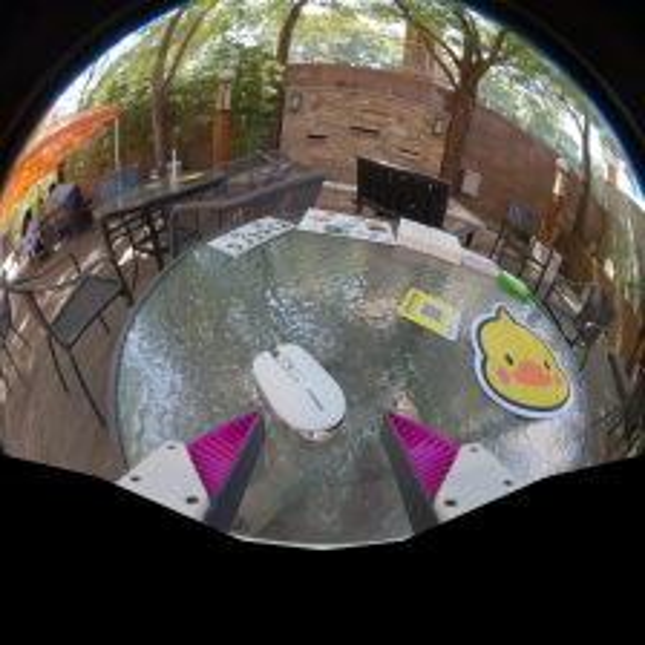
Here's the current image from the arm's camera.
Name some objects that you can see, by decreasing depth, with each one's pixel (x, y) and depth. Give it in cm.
black metal chair: [263, 168]; 202.1 cm
black metal chair: [393, 191]; 96.4 cm
rectangular outdoor table: [148, 197]; 79.1 cm
black metal chair: [191, 223]; 77.4 cm
sticker sheet: [315, 220]; 55.2 cm
white box: [421, 237]; 49.2 cm
green marker: [516, 286]; 44.1 cm
sticker sheet: [234, 243]; 42.8 cm
yellow QR code card: [418, 306]; 34.7 cm
yellow duck mouse pad: [513, 367]; 27.3 cm
white computer mouse: [298, 390]; 20.3 cm
white box: [476, 476]; 7.1 cm
white box: [168, 476]; 6.9 cm

